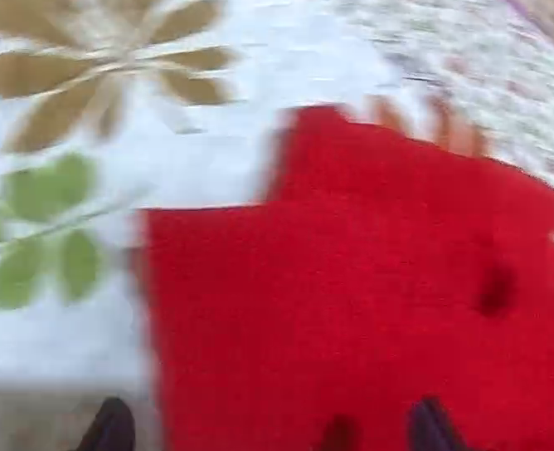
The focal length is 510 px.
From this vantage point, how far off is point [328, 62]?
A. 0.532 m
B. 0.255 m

B. 0.255 m

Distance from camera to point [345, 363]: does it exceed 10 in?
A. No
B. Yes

A. No

